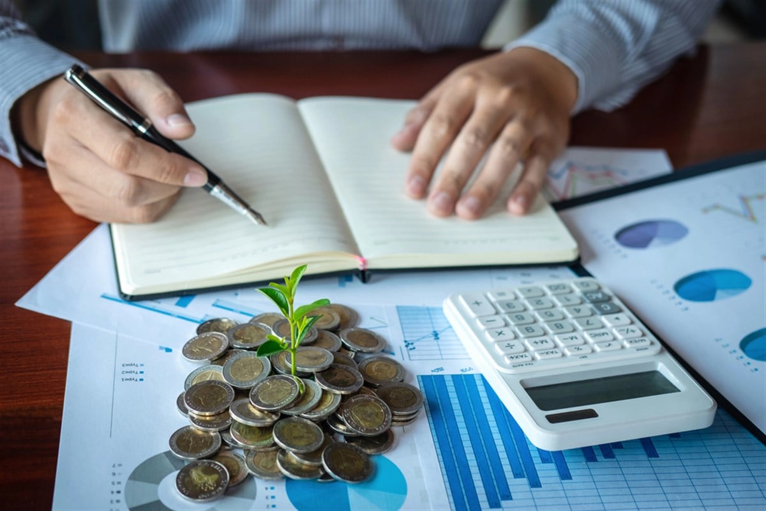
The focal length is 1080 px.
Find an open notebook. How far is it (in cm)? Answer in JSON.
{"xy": [314, 204], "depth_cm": 65.7}
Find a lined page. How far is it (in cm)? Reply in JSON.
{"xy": [406, 217], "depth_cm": 67.1}
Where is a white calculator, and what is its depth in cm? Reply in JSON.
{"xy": [577, 365], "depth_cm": 56.4}
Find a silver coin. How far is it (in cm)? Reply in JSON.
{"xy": [194, 442], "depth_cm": 51.1}
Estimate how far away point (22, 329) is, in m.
0.573
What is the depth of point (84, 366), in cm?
55.0
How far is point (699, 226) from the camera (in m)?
0.695
